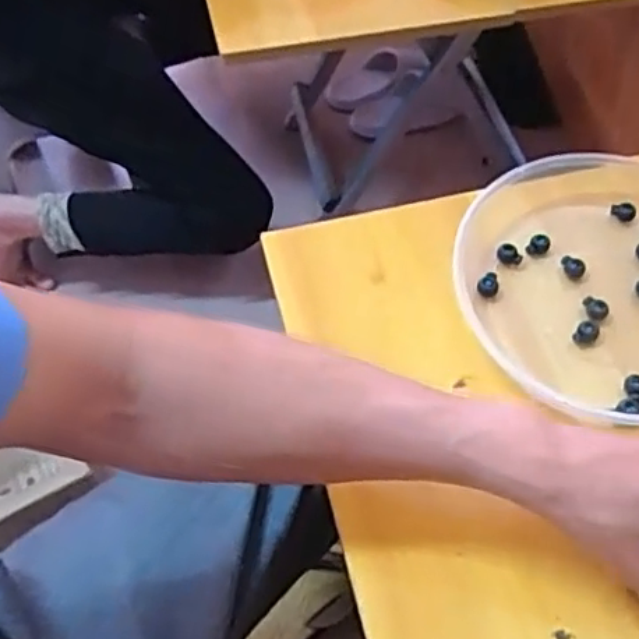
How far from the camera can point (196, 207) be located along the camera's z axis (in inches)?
43.24

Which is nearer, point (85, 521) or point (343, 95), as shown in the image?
point (85, 521)

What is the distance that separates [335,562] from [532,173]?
558mm

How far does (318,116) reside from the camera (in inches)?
57.27

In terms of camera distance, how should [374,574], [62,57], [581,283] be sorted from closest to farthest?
1. [374,574]
2. [581,283]
3. [62,57]

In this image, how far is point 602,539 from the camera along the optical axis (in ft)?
1.266

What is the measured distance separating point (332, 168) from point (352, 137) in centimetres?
7.3

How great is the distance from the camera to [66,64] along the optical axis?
37.40 inches

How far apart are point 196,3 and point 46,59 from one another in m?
0.219

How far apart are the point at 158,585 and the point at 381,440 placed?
27.7 centimetres

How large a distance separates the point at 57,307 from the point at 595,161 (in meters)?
0.434

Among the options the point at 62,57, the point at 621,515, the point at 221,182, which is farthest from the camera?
the point at 221,182

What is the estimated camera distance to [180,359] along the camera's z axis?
0.397 meters

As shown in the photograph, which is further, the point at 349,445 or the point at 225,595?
the point at 225,595

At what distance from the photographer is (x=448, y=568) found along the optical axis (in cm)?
46.4

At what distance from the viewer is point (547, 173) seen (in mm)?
624

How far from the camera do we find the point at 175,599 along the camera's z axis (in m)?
0.583

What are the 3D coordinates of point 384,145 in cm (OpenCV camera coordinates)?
(12.4, -32.6, 144.9)

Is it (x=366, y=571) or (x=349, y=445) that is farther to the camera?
(x=366, y=571)

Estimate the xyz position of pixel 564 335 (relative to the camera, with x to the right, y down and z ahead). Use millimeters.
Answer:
(177, 11, 548)

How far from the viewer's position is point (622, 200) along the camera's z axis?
2.006ft

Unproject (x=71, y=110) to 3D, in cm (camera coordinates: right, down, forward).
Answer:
(-30.4, -26.0, 100.1)

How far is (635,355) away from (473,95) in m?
0.901
